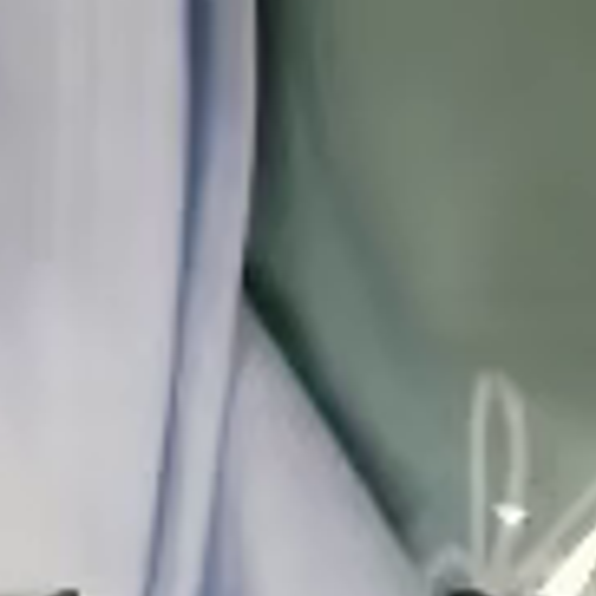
(1) Could you estimate how far the point at 284,245 is from the camera?
Solution: 204 mm
(2) Find the distance between the point at 474,68 and the camera.
Solution: 172 mm
(3) How much is the distance from the point at 415,36 to the point at 474,68?
Solution: 8 mm
(4) Need depth of the point at 376,245 from the camera.
Solution: 194 mm
(5) Say the depth of the point at 448,81.
Solution: 175 mm
